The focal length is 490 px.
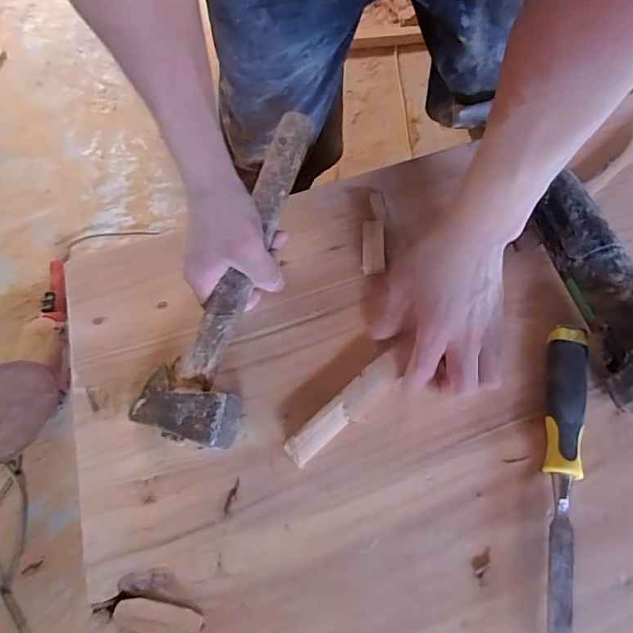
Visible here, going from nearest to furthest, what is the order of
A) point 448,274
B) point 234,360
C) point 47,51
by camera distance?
1. point 448,274
2. point 234,360
3. point 47,51

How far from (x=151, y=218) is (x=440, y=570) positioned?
1126 mm

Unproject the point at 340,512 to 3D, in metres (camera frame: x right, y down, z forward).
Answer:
(0.020, 0.150, 0.386)

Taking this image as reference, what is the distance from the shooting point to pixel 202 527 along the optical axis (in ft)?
1.299

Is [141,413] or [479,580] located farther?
[141,413]

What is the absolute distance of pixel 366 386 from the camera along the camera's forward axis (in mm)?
412

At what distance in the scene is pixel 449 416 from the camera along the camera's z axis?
415 millimetres

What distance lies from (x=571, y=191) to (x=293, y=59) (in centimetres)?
32.0

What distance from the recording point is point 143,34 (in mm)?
344

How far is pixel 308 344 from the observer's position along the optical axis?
457 millimetres

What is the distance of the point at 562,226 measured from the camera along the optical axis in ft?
1.327

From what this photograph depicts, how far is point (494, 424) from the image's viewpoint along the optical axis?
40.6 cm

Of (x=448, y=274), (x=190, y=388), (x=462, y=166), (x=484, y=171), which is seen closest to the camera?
(x=484, y=171)

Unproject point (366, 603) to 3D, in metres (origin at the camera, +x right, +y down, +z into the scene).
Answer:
(0.037, 0.202, 0.357)

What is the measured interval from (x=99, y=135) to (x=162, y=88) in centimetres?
119.8

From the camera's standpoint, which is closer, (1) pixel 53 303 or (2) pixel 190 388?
(2) pixel 190 388

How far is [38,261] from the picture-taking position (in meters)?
1.190

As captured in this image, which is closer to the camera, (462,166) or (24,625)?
(462,166)

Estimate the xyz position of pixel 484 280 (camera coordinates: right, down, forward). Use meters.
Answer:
(0.134, -0.028, 0.377)

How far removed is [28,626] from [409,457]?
0.787 m

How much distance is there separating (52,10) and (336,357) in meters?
1.853

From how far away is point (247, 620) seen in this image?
1.186 ft

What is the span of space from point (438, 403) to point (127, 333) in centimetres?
29.7
